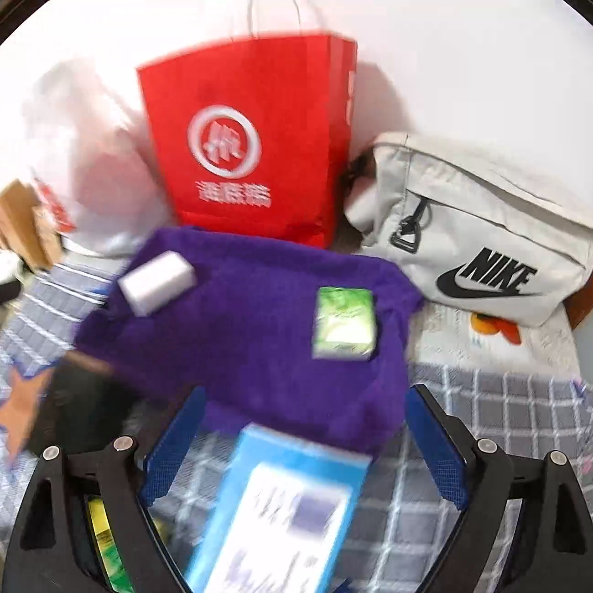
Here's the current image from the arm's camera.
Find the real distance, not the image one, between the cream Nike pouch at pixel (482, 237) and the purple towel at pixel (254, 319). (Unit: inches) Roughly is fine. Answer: about 10 in
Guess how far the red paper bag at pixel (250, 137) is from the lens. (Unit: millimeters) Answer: about 243 mm
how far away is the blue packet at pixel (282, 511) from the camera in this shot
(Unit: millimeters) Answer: about 141 mm
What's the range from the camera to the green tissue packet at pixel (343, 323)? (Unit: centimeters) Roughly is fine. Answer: about 26 cm
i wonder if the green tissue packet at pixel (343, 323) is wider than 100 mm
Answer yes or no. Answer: no
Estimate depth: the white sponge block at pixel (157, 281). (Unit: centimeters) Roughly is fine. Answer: about 29 cm
